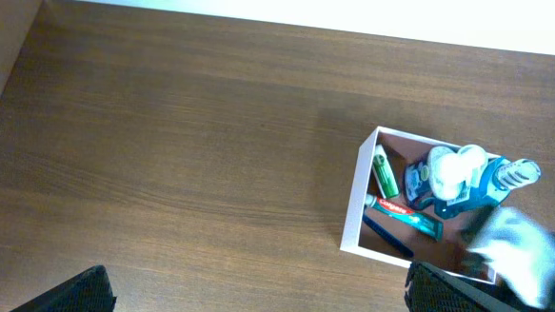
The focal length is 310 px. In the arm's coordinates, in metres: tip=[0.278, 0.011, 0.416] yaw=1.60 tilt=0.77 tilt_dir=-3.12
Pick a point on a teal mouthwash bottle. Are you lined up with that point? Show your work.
Teal mouthwash bottle: pixel (506, 176)
Where the gripper would land if it went straight down: (262, 273)
Offset right in the picture ≈ 0.303 m
Offset up in the picture ≈ 0.116 m
Picture right, in the arm's axes = (cos(yaw), sin(yaw)) = (cos(1.60), sin(1.60)) = (-0.029, 1.000)
Picture up, in the arm's axes = (-sin(yaw), cos(yaw)) = (-1.000, -0.029)
Move = offset right × picture right + offset up × picture up = 0.303 × (-0.029, 1.000) + 0.116 × (-1.000, -0.029) = (-0.125, 0.300) m
Target = tip + move = (0.278, 0.011) + (-0.125, 0.300) = (0.153, 0.311) m
Distance to move = √((-0.125)² + 0.300²) = 0.325 m
Lined up (within 0.02 m)? 0.325 ≥ 0.02, so no
